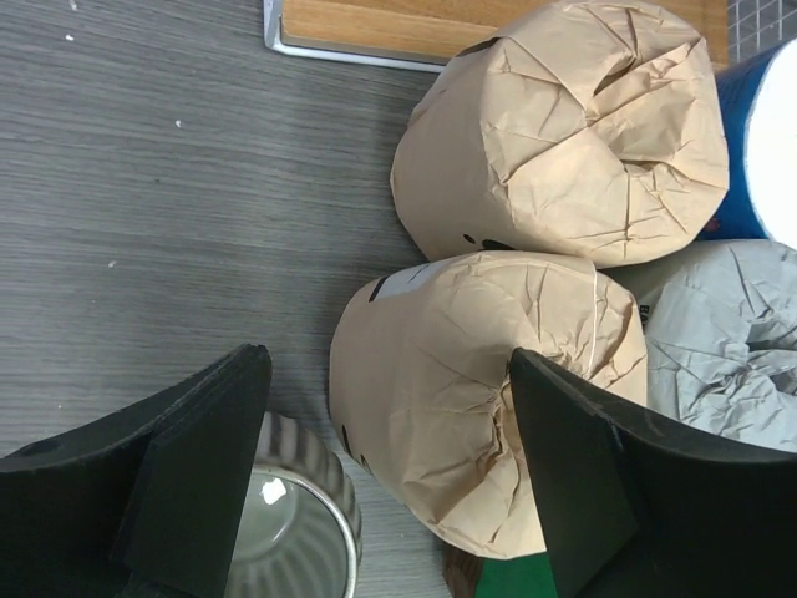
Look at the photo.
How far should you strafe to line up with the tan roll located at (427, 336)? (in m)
0.012 m right
